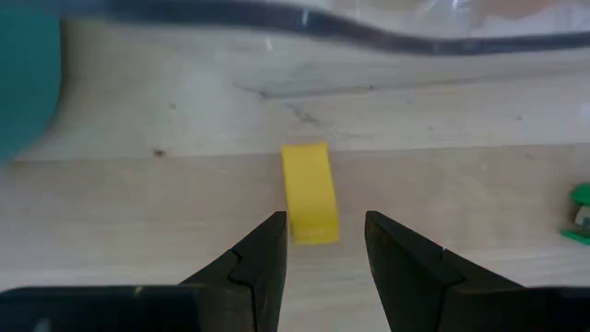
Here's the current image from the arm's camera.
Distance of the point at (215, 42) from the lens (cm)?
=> 12.1
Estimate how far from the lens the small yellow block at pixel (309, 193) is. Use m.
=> 0.108
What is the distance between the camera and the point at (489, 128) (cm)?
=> 12.9
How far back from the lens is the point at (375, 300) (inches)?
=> 5.3
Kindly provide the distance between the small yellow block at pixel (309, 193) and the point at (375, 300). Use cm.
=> 6.6
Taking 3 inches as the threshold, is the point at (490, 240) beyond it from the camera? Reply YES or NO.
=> YES
